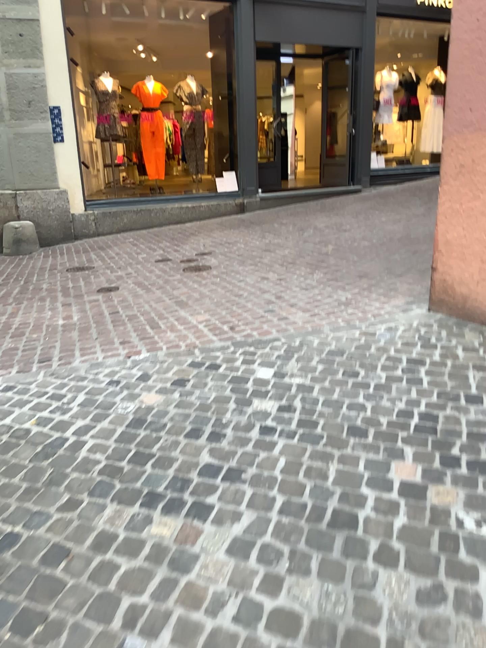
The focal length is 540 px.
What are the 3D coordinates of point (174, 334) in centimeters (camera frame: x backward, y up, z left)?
(-338, -11, 42)

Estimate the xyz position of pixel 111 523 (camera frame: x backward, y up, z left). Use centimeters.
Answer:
(-187, -72, 46)

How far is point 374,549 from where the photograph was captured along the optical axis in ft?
5.51

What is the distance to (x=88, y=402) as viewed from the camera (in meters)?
2.61

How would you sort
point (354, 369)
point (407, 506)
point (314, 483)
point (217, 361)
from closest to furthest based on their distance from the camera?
point (407, 506)
point (314, 483)
point (354, 369)
point (217, 361)

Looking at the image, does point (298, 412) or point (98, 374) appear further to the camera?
point (98, 374)

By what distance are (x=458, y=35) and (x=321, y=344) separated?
6.23 ft

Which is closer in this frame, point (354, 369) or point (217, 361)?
point (354, 369)

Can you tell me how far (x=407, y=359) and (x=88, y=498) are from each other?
1.72 metres

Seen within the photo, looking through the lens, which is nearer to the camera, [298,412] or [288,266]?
[298,412]

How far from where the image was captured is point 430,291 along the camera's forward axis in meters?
3.56

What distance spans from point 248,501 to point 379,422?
0.72 m

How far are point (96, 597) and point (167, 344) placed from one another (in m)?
1.76

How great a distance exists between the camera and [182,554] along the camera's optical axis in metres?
1.72

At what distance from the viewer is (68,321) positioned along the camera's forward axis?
12.5ft

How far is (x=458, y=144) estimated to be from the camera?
10.2 ft

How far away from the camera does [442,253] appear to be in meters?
3.35

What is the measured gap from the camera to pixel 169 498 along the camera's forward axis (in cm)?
196

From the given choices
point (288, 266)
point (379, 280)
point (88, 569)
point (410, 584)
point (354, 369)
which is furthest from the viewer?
point (288, 266)

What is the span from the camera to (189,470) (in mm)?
2084

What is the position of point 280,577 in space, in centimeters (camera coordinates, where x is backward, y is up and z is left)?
(-161, -78, -12)

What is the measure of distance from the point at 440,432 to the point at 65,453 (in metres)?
1.56

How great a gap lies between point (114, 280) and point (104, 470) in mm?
2971
